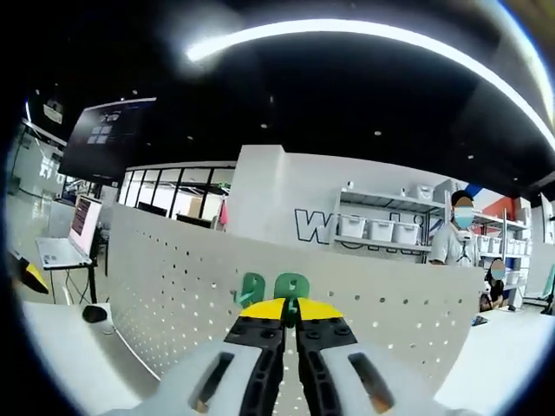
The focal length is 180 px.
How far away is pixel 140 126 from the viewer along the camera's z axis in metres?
2.63

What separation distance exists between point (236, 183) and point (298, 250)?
289.2 cm

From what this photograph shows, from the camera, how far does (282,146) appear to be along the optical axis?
295.6 centimetres

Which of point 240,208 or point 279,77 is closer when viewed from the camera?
point 279,77

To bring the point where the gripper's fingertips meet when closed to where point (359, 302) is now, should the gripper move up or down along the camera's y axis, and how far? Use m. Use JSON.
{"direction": "down", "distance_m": 0.030}

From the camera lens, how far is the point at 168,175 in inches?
170.86

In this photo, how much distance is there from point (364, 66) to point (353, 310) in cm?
207.0

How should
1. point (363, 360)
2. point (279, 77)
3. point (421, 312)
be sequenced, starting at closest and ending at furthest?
point (363, 360), point (421, 312), point (279, 77)

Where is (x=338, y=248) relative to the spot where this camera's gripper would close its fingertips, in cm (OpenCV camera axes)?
(67.6, 43.0, 226.0)

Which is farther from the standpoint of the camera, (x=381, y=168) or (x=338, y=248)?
(x=381, y=168)

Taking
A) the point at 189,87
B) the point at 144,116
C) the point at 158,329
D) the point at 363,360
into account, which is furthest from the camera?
the point at 144,116

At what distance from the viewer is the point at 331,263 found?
0.16 m

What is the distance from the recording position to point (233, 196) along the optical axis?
9.335ft

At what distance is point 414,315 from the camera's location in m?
0.13

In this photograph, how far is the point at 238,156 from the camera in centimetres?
349.5

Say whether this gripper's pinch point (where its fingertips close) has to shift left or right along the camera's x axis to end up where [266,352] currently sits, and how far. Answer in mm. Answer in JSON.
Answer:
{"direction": "left", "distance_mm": 19}

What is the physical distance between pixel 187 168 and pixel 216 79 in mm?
3007

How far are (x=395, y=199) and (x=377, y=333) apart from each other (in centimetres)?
233.1

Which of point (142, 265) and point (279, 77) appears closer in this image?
point (142, 265)

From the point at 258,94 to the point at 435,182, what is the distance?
3.09 meters

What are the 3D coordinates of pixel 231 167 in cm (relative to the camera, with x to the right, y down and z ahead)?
(-119.2, -95.7, 372.2)

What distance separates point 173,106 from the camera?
2.18 m

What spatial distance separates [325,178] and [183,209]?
336.5 centimetres

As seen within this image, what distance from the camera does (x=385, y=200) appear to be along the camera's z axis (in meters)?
2.19

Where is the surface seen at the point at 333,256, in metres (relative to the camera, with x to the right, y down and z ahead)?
(0.043, 0.041, 0.165)

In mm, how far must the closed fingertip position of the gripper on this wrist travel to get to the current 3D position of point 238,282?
88

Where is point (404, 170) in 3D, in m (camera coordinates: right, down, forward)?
(1.920, -0.694, 2.529)
